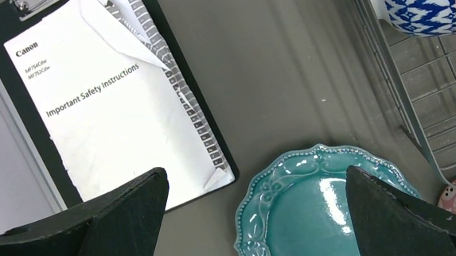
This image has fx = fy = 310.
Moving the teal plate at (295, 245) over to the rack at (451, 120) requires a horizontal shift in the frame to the right.
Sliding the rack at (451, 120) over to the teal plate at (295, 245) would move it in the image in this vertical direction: down.
